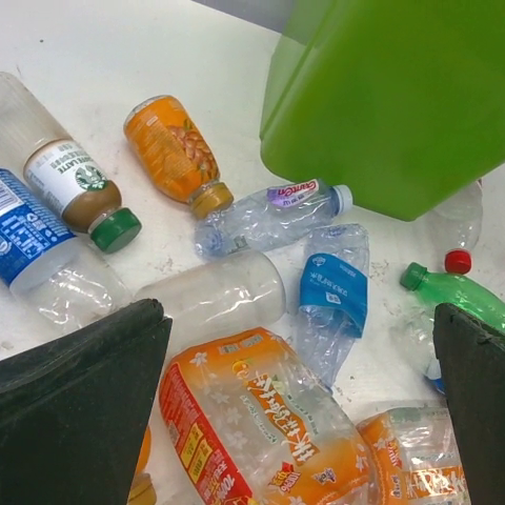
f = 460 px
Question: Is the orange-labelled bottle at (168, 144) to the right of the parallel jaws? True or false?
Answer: False.

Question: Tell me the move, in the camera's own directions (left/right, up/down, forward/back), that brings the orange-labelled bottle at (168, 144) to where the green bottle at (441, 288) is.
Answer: Right by 28.0 centimeters; down by 13.9 centimeters; forward by 11.4 centimeters.

